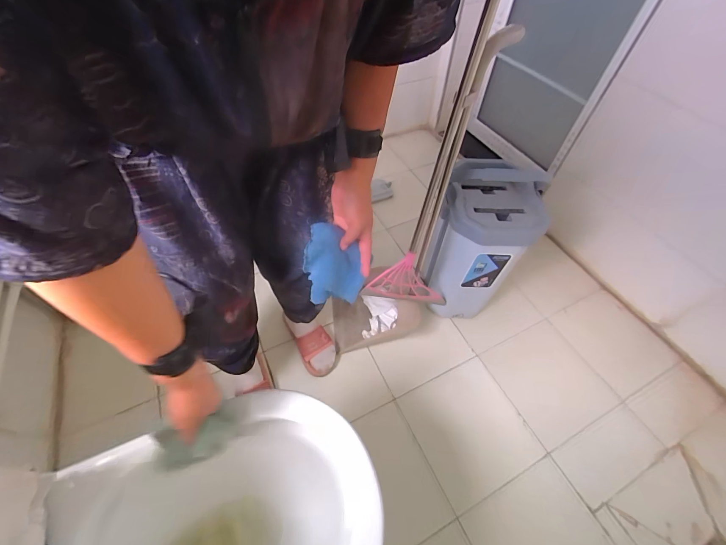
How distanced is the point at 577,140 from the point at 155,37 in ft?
4.080

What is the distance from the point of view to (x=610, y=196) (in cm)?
101.4

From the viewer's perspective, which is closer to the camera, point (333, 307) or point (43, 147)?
point (43, 147)

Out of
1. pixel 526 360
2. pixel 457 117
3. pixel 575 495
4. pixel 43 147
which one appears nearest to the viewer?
pixel 43 147

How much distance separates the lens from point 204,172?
424 mm

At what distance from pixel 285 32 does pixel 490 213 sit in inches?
25.00

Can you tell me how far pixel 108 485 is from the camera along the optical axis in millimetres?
469

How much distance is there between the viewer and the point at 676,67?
0.816 meters

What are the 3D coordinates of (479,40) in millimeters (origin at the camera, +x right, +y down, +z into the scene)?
(159, -317, 428)

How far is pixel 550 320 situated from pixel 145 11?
1.184 m

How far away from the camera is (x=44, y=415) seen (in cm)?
83.0

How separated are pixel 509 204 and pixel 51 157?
83.0 centimetres

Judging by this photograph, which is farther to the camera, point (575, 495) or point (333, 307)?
point (333, 307)

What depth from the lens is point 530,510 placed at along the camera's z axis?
760 millimetres

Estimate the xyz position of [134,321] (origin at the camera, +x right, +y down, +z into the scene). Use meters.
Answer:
(-0.216, 0.046, 0.296)

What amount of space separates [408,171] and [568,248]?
84.2 centimetres

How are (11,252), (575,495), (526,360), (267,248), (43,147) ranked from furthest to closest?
(526,360), (575,495), (267,248), (11,252), (43,147)

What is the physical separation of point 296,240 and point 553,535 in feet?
2.953

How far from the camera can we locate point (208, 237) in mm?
508

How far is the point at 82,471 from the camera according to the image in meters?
0.444

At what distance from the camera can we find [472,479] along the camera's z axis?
2.612 feet

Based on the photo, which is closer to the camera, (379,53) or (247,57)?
(247,57)

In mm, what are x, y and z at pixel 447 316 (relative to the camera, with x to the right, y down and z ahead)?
(273, 142, 1008)
